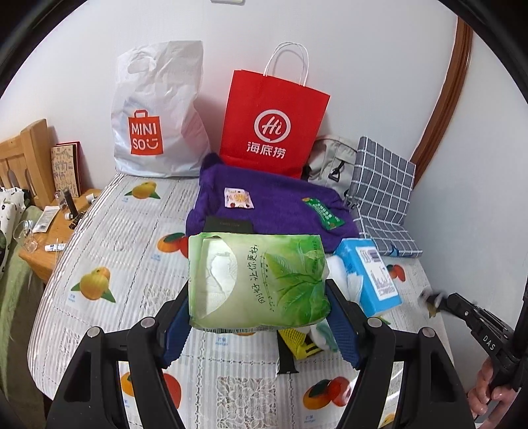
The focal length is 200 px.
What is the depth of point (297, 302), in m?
0.095
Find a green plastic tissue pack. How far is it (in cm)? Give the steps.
Location: (248, 282)
Endpoints: (259, 234), (259, 330)
Size in the image = 330 - 234 = 96 px
Physical size ≈ 4.9 cm
Depth = focal length · physical size / size in the image = 200 · 4.9 / 96 = 10.2 cm
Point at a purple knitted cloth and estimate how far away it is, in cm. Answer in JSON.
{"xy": [281, 210], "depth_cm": 46.4}
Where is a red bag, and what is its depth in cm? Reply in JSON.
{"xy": [274, 116], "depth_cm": 41.5}
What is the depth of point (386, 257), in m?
0.454
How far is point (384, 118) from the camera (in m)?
0.516
